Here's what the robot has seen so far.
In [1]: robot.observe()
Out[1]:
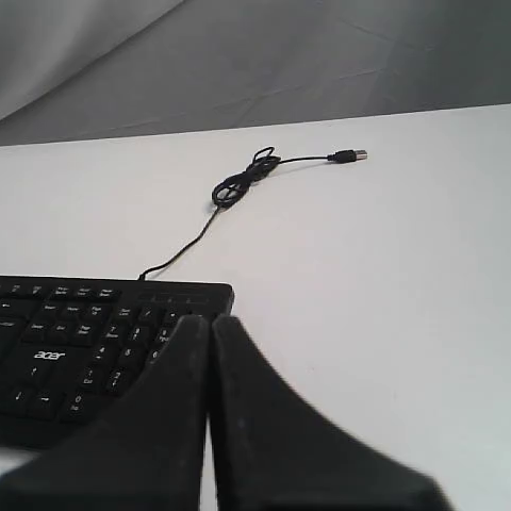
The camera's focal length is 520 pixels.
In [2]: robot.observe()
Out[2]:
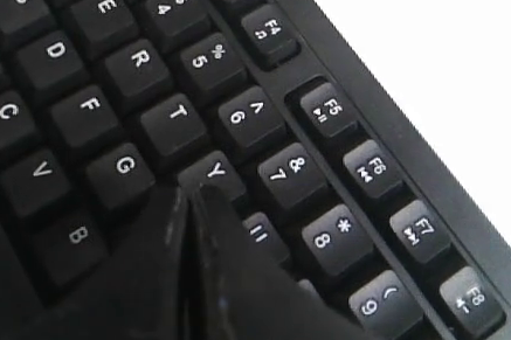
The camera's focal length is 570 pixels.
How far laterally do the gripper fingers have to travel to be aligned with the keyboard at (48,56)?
3.7 cm to the left.
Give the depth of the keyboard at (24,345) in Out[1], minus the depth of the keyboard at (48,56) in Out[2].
21.4 cm.
